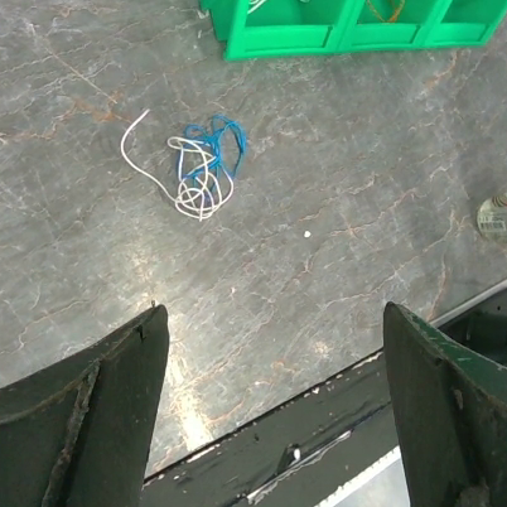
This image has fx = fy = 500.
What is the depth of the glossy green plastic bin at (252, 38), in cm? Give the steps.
Real span ≈ 13.8 cm
Edges: (201, 4), (355, 4)
Apparent span = 355 − 201 = 154 px
Distance = focal length × real span / apparent span = 500 × 13.8 / 154 = 44.8 cm
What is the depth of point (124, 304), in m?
0.404
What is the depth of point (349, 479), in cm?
52.5
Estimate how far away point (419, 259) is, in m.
0.585
